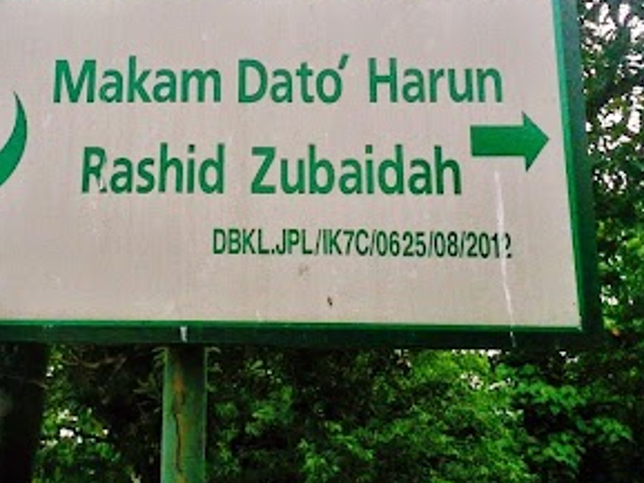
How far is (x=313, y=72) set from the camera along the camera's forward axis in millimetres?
2232

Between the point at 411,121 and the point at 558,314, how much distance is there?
0.54 m

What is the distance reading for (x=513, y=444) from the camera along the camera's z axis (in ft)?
60.5

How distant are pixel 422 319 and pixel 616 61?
6555 mm

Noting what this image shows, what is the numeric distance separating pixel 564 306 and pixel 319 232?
1.85 feet

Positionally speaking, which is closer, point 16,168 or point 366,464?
point 16,168

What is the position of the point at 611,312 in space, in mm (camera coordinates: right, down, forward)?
(5418, 1318, 18928)

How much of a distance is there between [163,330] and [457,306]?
65 cm

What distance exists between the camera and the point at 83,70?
217 centimetres

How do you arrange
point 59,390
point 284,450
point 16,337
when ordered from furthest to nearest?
point 284,450 > point 59,390 > point 16,337

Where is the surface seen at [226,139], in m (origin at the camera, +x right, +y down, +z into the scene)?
(-0.22, -0.24, 2.16)

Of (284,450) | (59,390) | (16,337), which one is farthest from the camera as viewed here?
(284,450)

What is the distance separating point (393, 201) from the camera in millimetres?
2176

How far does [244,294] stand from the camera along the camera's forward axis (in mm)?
2084

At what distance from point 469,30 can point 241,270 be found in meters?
0.82

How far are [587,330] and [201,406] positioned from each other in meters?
0.87

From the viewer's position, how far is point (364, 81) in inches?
88.2

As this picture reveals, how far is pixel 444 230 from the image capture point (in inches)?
85.6

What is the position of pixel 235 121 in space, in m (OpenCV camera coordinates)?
(-0.21, -0.28, 2.18)

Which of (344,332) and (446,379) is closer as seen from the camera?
(344,332)

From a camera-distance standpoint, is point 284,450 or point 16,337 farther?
point 284,450

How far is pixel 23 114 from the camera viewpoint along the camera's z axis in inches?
84.6

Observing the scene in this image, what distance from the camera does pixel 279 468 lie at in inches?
554
